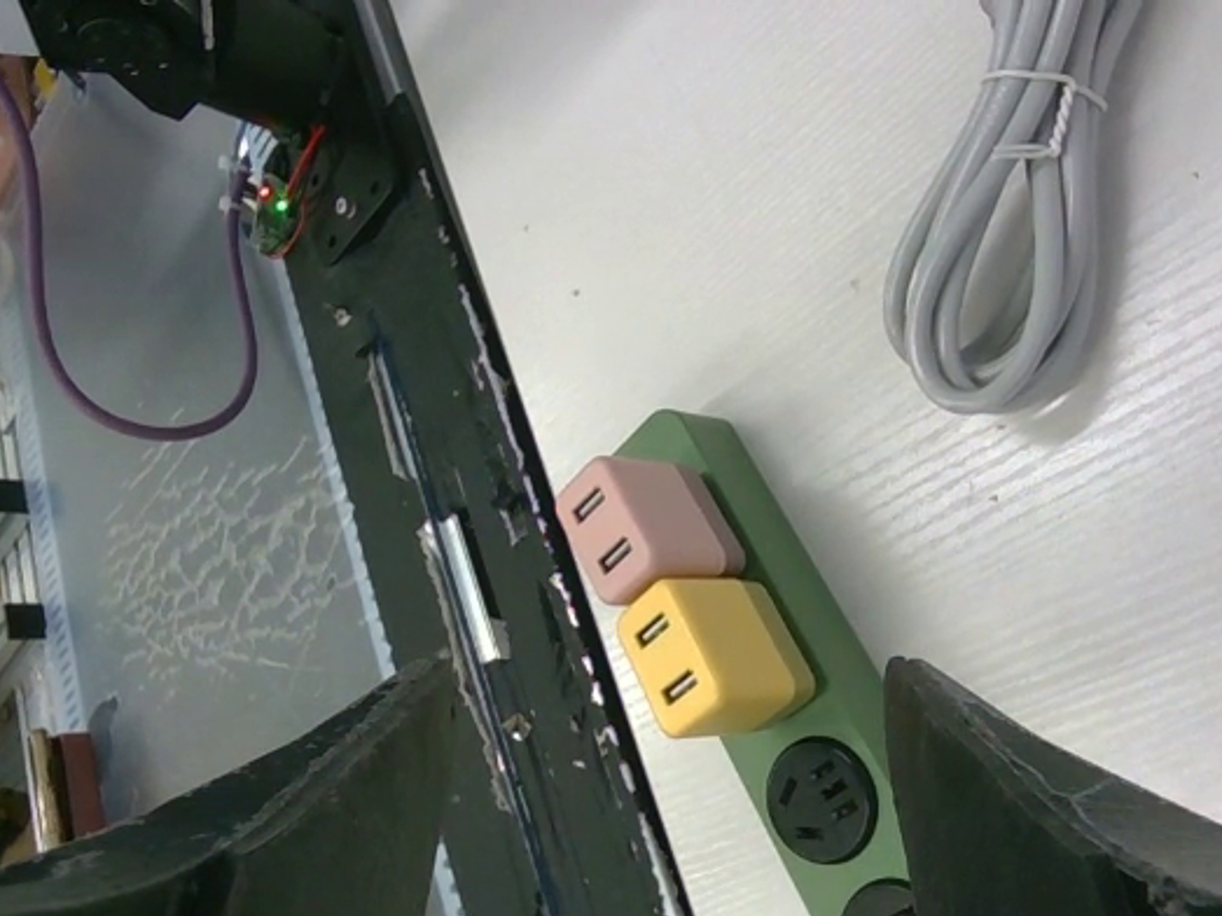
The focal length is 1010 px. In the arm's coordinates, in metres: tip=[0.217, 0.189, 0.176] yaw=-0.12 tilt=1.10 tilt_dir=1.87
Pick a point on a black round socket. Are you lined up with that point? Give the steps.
Black round socket: pixel (821, 781)
Where the gripper would land if lowered straight down: (1045, 655)
Error right in the picture ≈ -0.055 m
Error up in the picture ≈ -0.036 m
Picture right, in the arm's axes = (cos(yaw), sin(yaw)) = (cos(-0.12), sin(-0.12)) = (0.993, -0.120)
Picture up, in the arm's axes = (-sin(yaw), cos(yaw)) = (0.120, 0.993)
Move = error right * picture right + error up * picture up = -0.055 * (0.993, -0.120) + (-0.036) * (0.120, 0.993) = (-0.059, -0.029) m
Target = tip + move = (0.217, 0.189) + (-0.059, -0.029) = (0.158, 0.160) m
Distance to move = sqrt((-0.059)^2 + (-0.029)^2) = 0.066 m
Lined up (within 0.02 m)? 0.066 >= 0.02, so no
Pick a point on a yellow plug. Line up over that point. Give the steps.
Yellow plug: pixel (711, 648)
Where the gripper would land if lowered straight down: (1045, 655)
Error right in the picture ≈ -0.064 m
Error up in the picture ≈ 0.002 m
Picture right, in the arm's axes = (cos(yaw), sin(yaw)) = (cos(-0.12), sin(-0.12)) = (0.993, -0.120)
Picture up, in the arm's axes = (-sin(yaw), cos(yaw)) = (0.120, 0.993)
Move = error right * picture right + error up * picture up = -0.064 * (0.993, -0.120) + 0.002 * (0.120, 0.993) = (-0.063, 0.010) m
Target = tip + move = (0.217, 0.189) + (-0.063, 0.010) = (0.154, 0.199) m
Distance to move = sqrt((-0.063)^2 + 0.010^2) = 0.064 m
Lined up before moving (within 0.02 m)? 0.064 >= 0.02, so no
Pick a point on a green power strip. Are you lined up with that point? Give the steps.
Green power strip: pixel (697, 442)
Where the gripper would land if lowered straight down: (1045, 655)
Error right in the picture ≈ -0.102 m
Error up in the picture ≈ 0.068 m
Picture right, in the arm's axes = (cos(yaw), sin(yaw)) = (cos(-0.12), sin(-0.12)) = (0.993, -0.120)
Picture up, in the arm's axes = (-sin(yaw), cos(yaw)) = (0.120, 0.993)
Move = error right * picture right + error up * picture up = -0.102 * (0.993, -0.120) + 0.068 * (0.120, 0.993) = (-0.093, 0.080) m
Target = tip + move = (0.217, 0.189) + (-0.093, 0.080) = (0.124, 0.269) m
Distance to move = sqrt((-0.093)^2 + 0.080^2) = 0.123 m
Lined up (within 0.02 m)? 0.123 >= 0.02, so no
